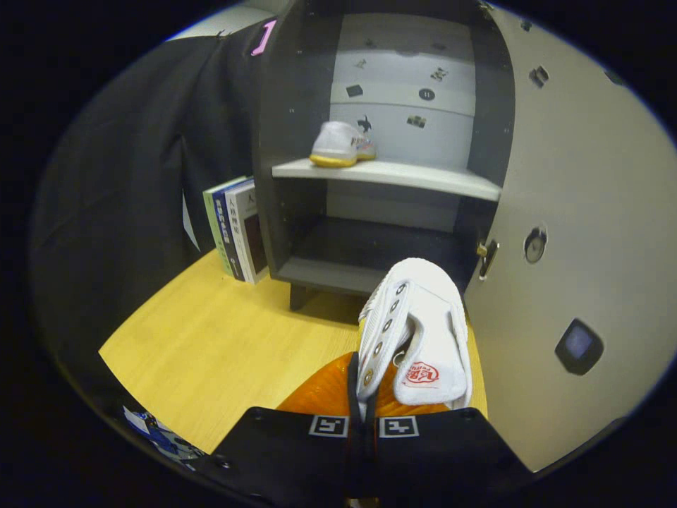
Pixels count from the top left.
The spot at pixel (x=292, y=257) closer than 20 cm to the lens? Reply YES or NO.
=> NO
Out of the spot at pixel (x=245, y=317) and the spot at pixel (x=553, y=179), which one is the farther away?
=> The spot at pixel (x=245, y=317)
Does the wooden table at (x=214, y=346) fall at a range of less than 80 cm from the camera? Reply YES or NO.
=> YES
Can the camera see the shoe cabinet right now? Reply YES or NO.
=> YES
